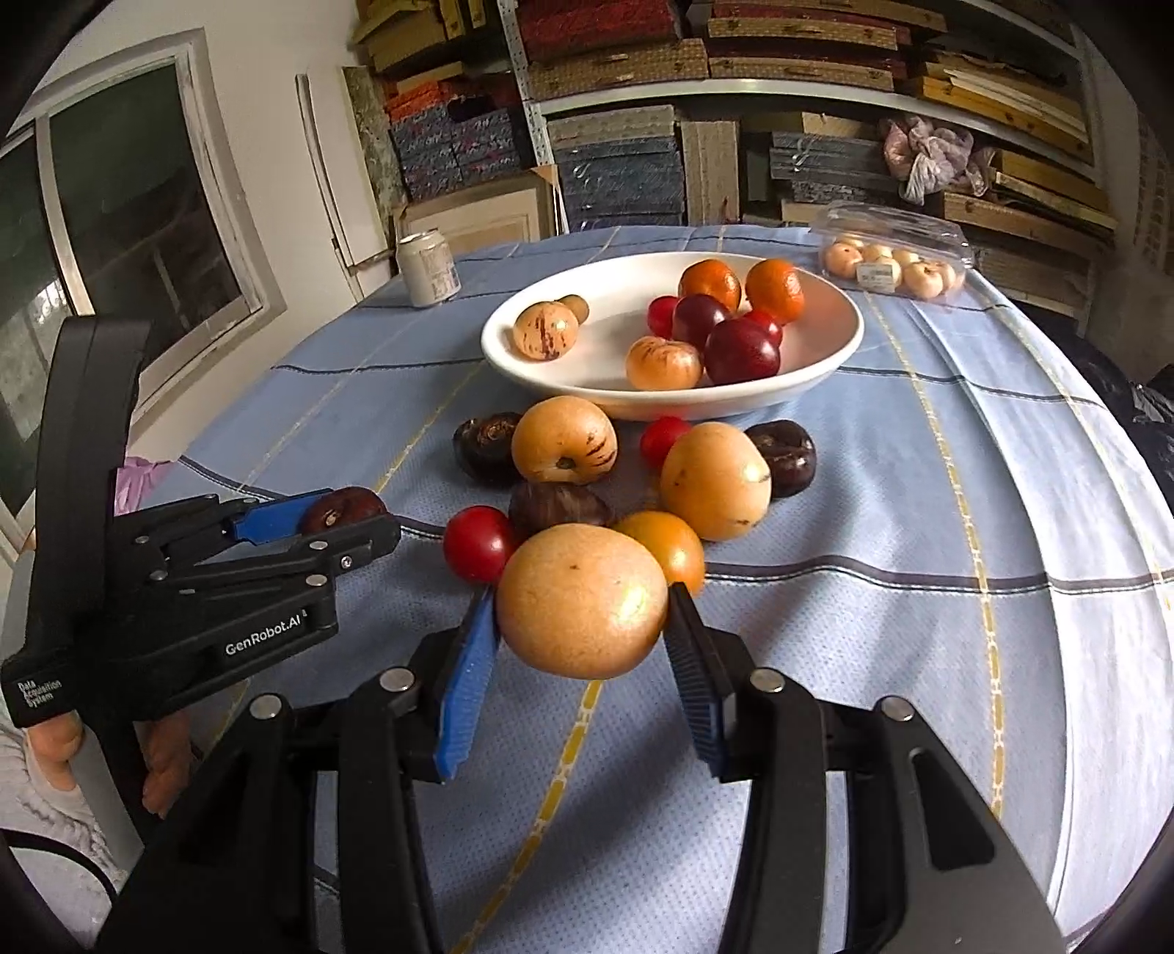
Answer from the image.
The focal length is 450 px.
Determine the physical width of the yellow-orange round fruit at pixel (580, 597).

Roughly 4.3 cm.

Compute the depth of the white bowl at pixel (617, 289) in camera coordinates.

Roughly 36.9 cm.

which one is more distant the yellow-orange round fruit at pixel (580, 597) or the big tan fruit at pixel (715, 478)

The big tan fruit.

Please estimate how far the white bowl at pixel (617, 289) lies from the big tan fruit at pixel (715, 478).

Roughly 27.0 cm.

